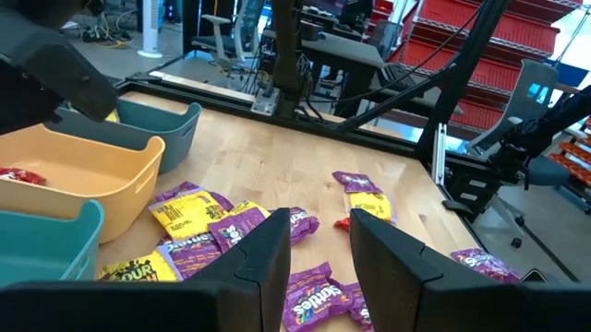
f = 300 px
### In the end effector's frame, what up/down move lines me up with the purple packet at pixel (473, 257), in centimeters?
22.9 centimeters down

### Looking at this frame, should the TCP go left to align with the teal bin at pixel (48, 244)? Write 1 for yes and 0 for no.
1

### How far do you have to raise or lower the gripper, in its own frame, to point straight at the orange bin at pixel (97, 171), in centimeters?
8.5 centimeters down

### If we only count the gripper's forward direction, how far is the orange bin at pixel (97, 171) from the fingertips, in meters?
0.282 meters

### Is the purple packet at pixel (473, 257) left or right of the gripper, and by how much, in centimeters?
25.8 centimeters to the right

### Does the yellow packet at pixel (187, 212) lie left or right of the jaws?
Left

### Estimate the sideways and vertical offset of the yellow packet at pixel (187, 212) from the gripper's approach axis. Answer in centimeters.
14.8 centimeters to the left and 12.2 centimeters down

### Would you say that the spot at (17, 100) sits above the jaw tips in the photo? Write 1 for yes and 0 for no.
1

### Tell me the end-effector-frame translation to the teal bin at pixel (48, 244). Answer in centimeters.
24.3 centimeters to the left, 10.5 centimeters down and 13.7 centimeters forward

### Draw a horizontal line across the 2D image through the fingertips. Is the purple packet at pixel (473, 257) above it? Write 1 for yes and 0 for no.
0

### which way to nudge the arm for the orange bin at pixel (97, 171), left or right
Left

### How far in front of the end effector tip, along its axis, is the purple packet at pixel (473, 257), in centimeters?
28.8 centimeters

